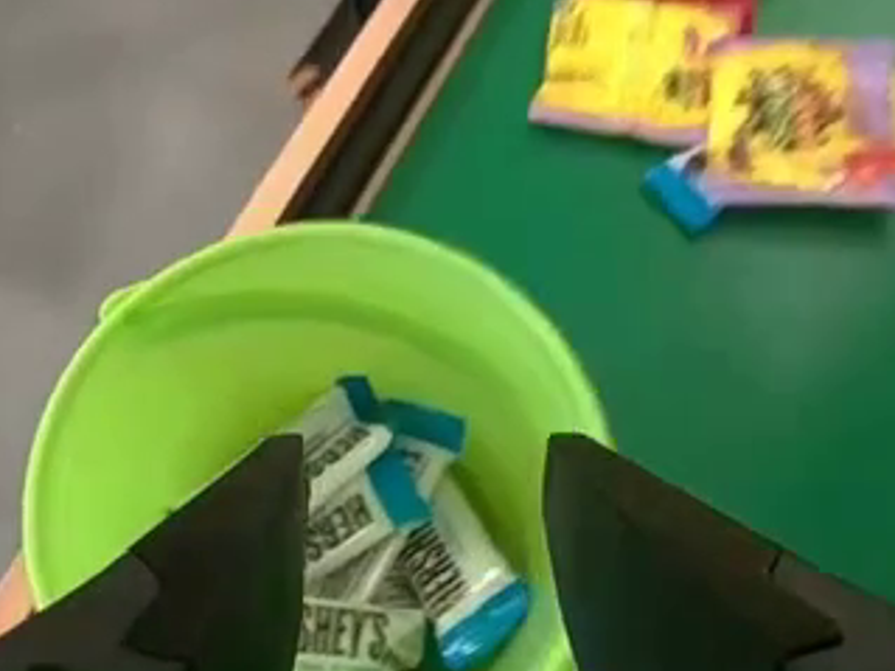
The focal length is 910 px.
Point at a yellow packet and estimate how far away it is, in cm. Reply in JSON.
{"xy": [624, 85], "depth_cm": 39.8}
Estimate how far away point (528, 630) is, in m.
0.248
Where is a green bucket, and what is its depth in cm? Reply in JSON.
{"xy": [312, 301], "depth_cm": 27.9}
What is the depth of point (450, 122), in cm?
40.8
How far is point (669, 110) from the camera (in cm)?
39.0
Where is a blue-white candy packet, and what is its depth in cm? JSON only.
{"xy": [469, 585], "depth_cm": 27.0}
